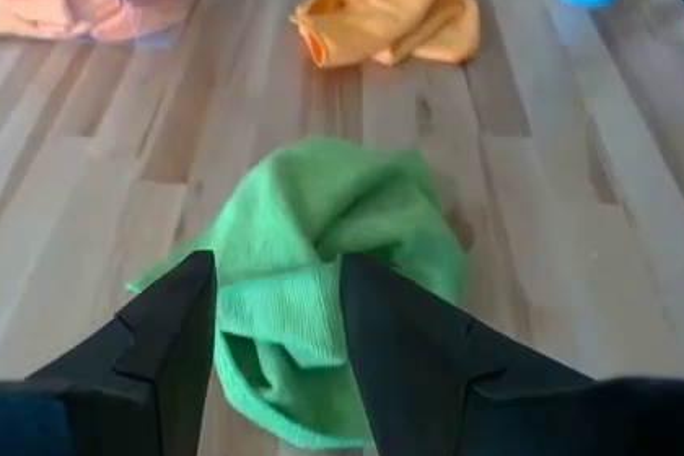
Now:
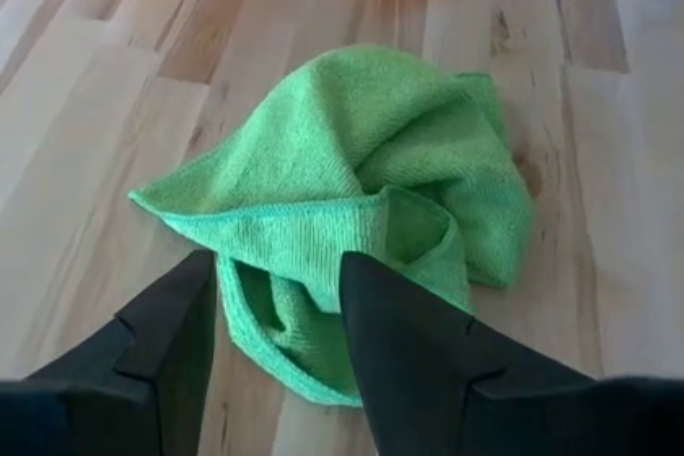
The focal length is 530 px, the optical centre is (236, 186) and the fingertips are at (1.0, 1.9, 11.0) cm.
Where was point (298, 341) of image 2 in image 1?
[285, 395]
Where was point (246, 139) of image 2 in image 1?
[222, 227]
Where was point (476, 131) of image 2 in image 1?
[411, 200]
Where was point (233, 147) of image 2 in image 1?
[212, 235]
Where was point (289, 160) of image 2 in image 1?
[259, 241]
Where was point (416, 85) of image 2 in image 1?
[359, 167]
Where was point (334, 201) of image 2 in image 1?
[299, 271]
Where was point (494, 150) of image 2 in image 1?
[427, 214]
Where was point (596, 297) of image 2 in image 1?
[532, 331]
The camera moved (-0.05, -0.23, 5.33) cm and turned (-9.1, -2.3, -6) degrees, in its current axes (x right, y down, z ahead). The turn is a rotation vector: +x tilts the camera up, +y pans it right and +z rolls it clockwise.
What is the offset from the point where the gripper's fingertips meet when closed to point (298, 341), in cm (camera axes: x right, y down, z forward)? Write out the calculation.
Same point in image 1: (285, 395)
Lens distortion: small
Corrected for the turn = (285, 395) rotated by (9.1, 2.3, 6) degrees = (287, 308)
Shift in y = 308 − 341 = -33 px
Pixels from centre = 308 − 186 = 122 px
Depth = (focal length × move down − pixels from centre × move ahead) ÷ shift = (530 × (-0.23) − 122 × 5.33) ÷ (-33) = (-121.9 − 650.26) ÷ (-33) = -772.16 ÷ (-33) = 23.4 cm
Right of the camera = (x − centre x) × depth ÷ focal length = (298 − 236) × 23.4 ÷ 530 = 2.7 cm
Down from the camera = (y − centre y) × depth ÷ focal length = (341 − 186) × 23.4 ÷ 530 = 6.8 cm
From the fingertips = (right, down, depth) − fingertips = (2.7, 6.8, 23.4) − (1.0, 1.9, 11.0) = (1.7, 4.9, 12.4) cm
Between the fingers? no
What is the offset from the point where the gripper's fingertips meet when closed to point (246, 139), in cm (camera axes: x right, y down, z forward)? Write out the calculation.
Same point in image 1: (222, 227)
Lens distortion: small
Corrected for the turn = (222, 227) rotated by (9.1, 2.3, 6) degrees = (243, 142)
Shift in x = 243 − 246 = -3 px, too small to triangulate
Depth by eye ≈ 29.5 cm
Right of the camera = (x − centre x) × depth ÷ focal length = (246 − 236) × 29.5 ÷ 530 = 0.6 cm
Down from the camera = (y − centre y) × depth ÷ focal length = (139 − 186) × 29.5 ÷ 530 = -2.6 cm
From the fingertips = (right, down, depth) − fingertips = (0.6, -2.6, 29.5) − (1.0, 1.9, 11.0) = (-0.4, -4.5, 18.5) cm
Between the fingers? no
